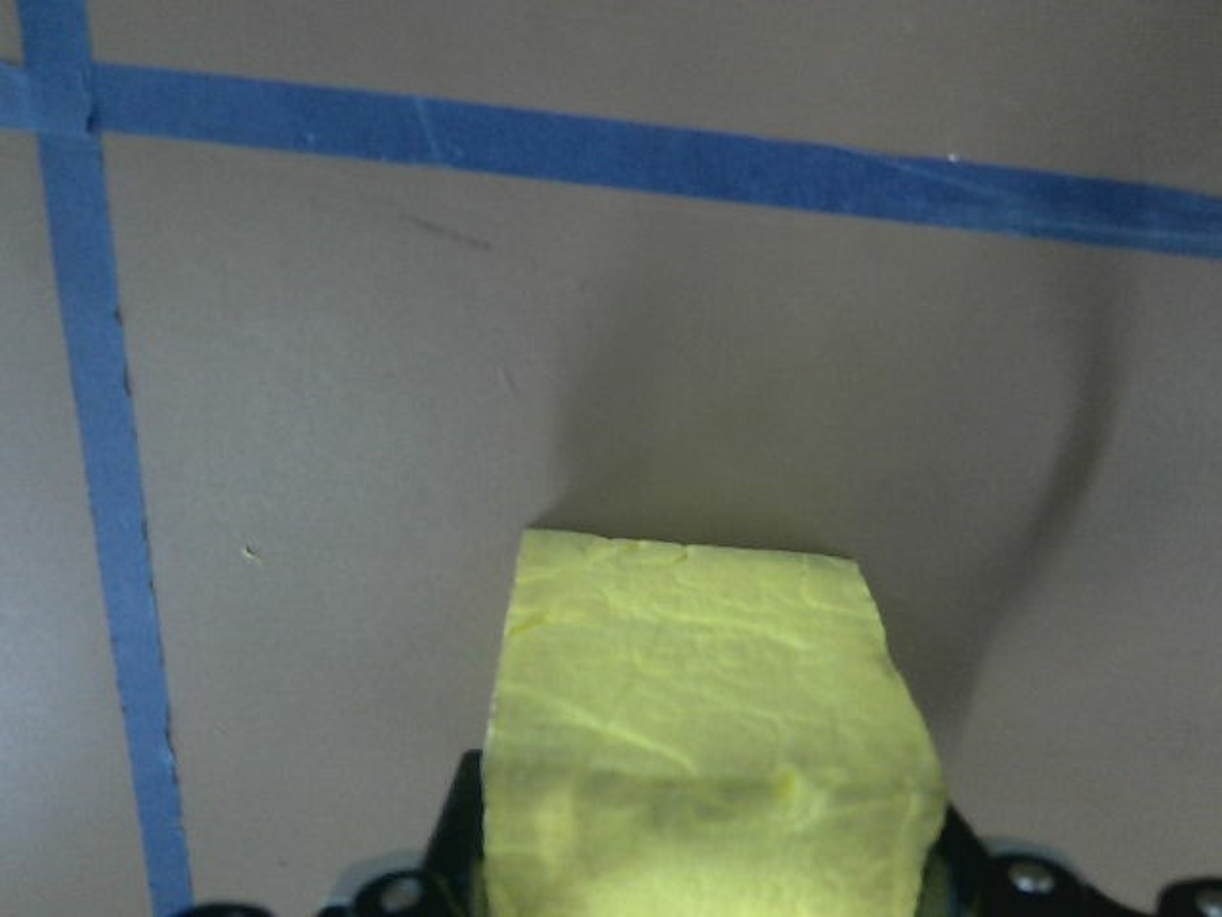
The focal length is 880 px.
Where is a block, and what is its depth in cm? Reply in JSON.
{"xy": [707, 738], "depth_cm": 11.3}
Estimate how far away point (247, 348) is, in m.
0.148
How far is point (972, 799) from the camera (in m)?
0.187
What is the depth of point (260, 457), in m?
0.157
